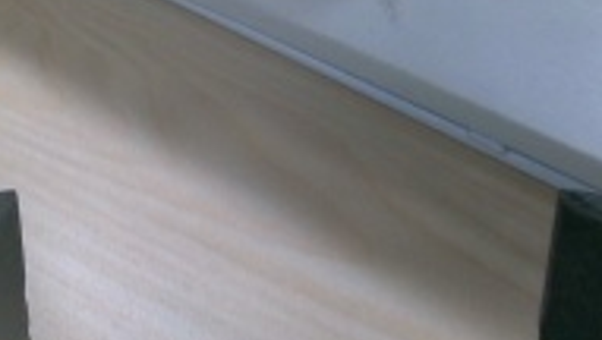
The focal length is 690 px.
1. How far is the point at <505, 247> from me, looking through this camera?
It's 17 cm away.
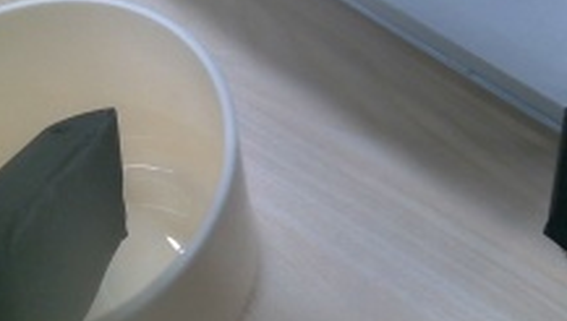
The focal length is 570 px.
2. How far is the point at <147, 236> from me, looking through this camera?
It's 20 cm away.
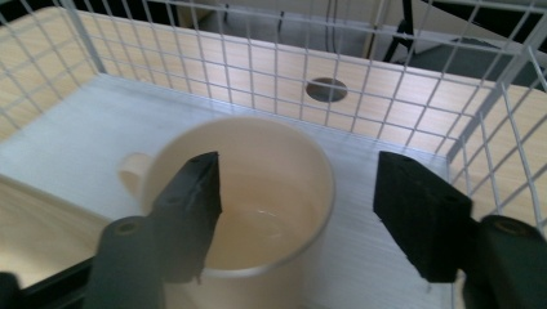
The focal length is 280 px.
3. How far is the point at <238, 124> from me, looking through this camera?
It's 15 cm away.
